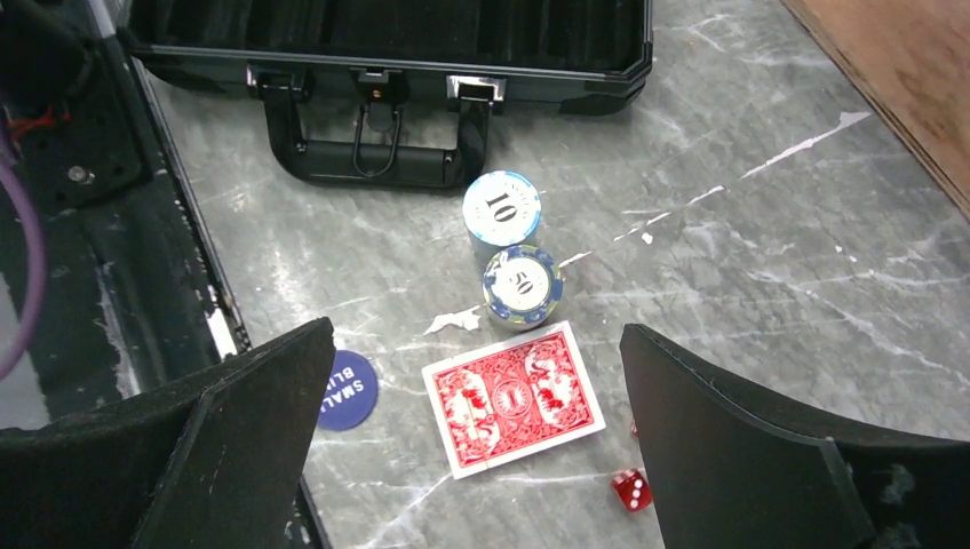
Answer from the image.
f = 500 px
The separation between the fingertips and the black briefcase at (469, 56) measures 20.5 cm.
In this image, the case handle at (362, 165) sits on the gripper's left.
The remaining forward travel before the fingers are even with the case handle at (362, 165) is 16.8 cm.
